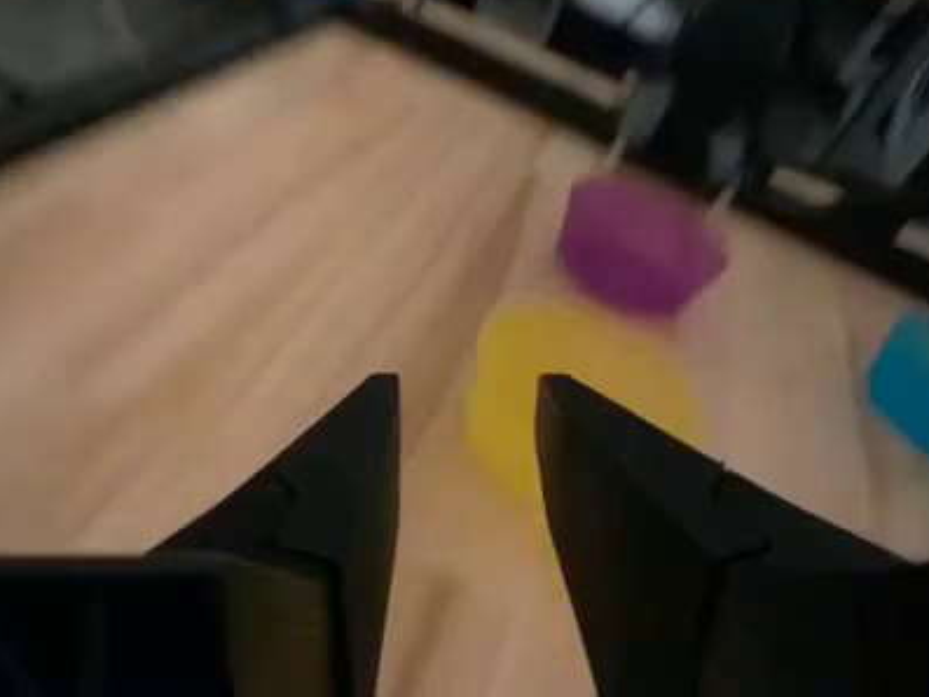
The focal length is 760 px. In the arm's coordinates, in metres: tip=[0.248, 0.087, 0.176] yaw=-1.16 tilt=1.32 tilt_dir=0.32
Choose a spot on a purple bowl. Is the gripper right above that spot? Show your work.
Purple bowl: at (640, 249)
Where the gripper would land: below the image
Error right in the image: about 0.203 m
Error up in the image: about 0.359 m
Image right, in the arm's axes = (cos(yaw), sin(yaw)) = (cos(-1.16), sin(-1.16)) = (0.399, -0.917)
Image up, in the arm's axes = (-sin(yaw), cos(yaw)) = (0.917, 0.399)
Move = error right * image right + error up * image up = 0.203 * (0.399, -0.917) + 0.359 * (0.917, 0.399) = (0.410, -0.043) m
Target = tip + move = (0.248, 0.087) + (0.410, -0.043) = (0.658, 0.044) m
Length of the move = sqrt(0.410^2 + (-0.043)^2) = 0.412 m
Lined up (within 0.02 m)? 0.412 >= 0.02, so no
